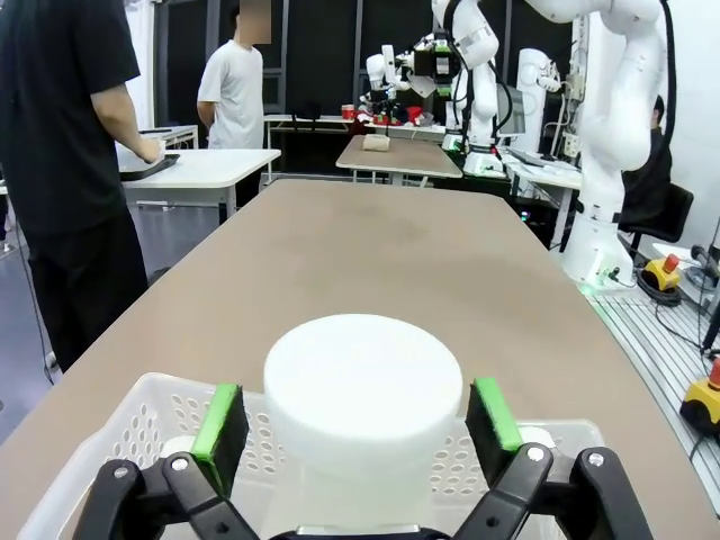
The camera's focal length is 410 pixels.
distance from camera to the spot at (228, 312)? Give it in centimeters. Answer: It's roughly 44.5 centimetres from the lens.
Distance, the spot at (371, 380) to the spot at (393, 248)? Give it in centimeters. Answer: Around 54.4 centimetres, point to point.
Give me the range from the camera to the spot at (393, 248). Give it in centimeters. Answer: The depth is 64.2 centimetres.
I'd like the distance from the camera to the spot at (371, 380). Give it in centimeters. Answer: About 10.5 centimetres from the camera.
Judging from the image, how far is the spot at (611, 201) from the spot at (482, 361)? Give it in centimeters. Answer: ~64.7 centimetres
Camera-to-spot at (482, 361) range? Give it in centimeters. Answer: I'd say 39.2 centimetres.
